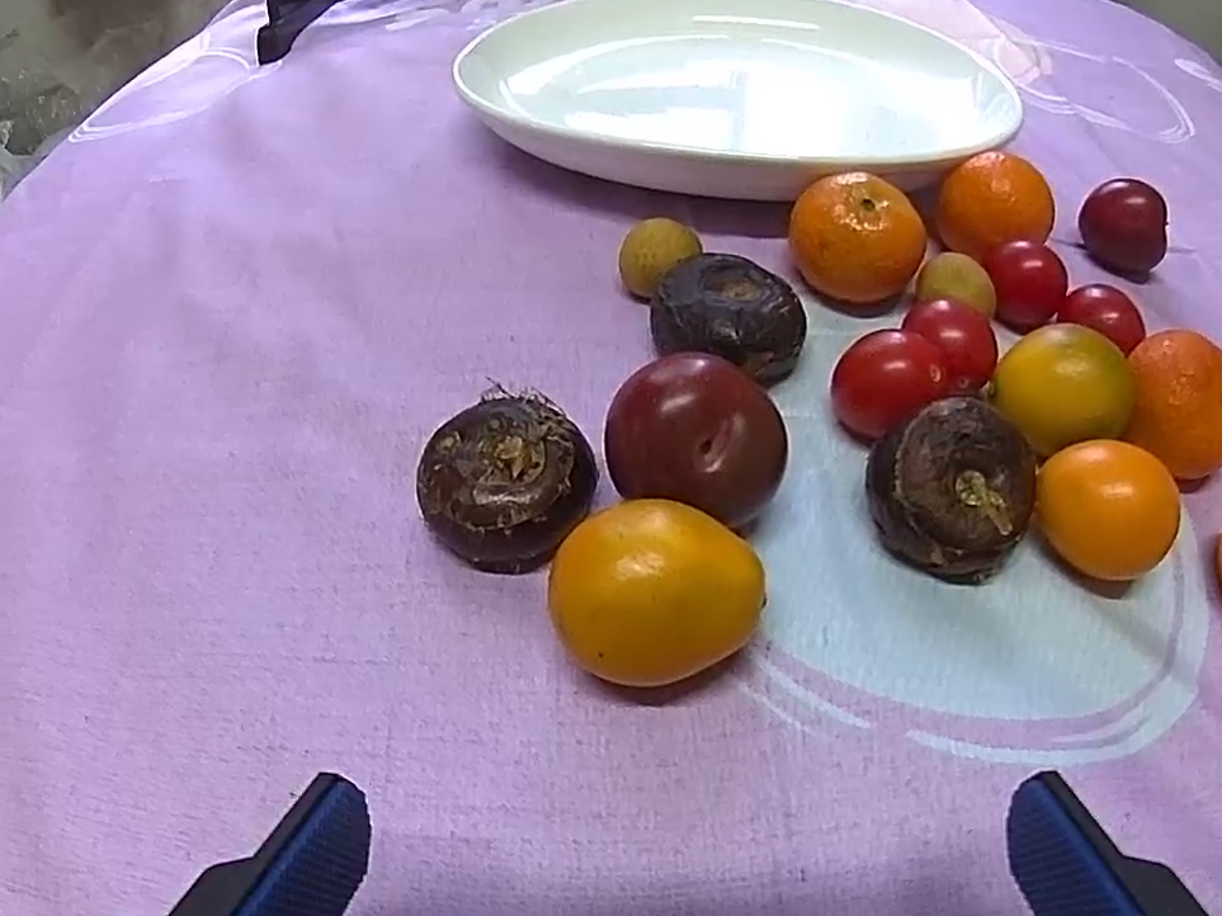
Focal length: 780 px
Q1. Hey, how wide's the yellow-orange tomato at pixel column 659, row 591? Use a full sentence.
A1. Edge to edge, the yellow-orange tomato at pixel column 659, row 591 spans 1.5in.

Q2. what is distance of the dark brown round fruit at pixel column 504, row 477 to the camera
Use a full sentence.
A2. Looking through the camera, the dark brown round fruit at pixel column 504, row 477 is about 6.6in away.

Q3. Check which of the yellow-orange tomato at pixel column 659, row 591 and the white plate is farther from the camera. Use a full sentence.
A3. Between the yellow-orange tomato at pixel column 659, row 591 and the white plate, the one lying at greater depth is the white plate.

